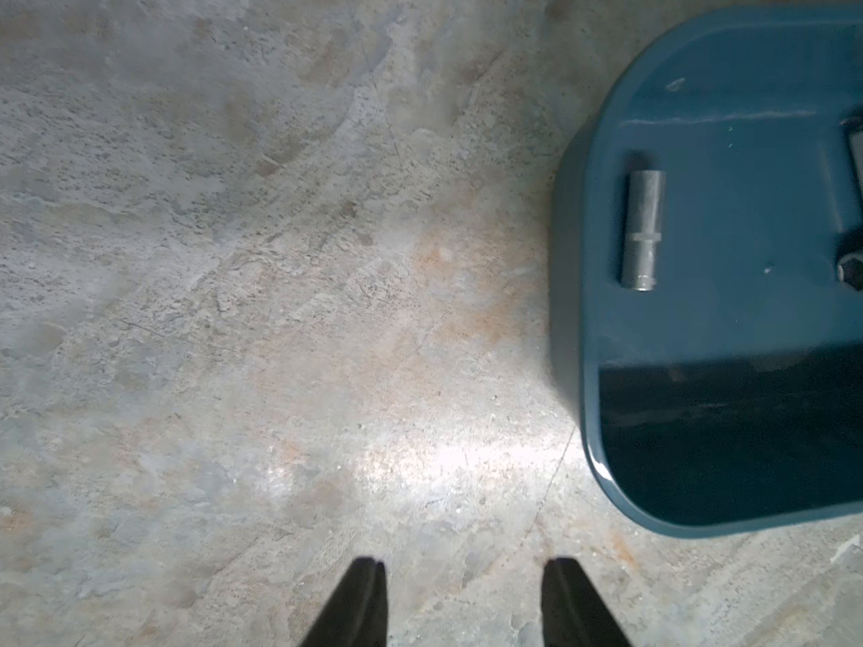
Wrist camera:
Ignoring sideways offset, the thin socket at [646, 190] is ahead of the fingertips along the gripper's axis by 0.137 metres.
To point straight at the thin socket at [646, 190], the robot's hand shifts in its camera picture up.
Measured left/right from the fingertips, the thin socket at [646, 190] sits 0.078 metres to the right.
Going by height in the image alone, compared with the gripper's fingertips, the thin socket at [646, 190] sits higher.
